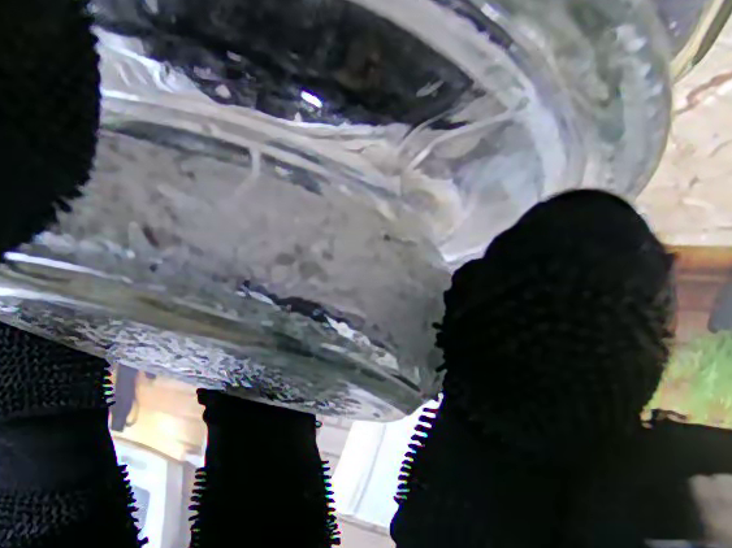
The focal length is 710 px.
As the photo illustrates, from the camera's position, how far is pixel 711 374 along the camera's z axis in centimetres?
52.1

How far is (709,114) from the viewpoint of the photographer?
12.64 inches

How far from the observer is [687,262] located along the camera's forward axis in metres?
0.571

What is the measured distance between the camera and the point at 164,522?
764 millimetres
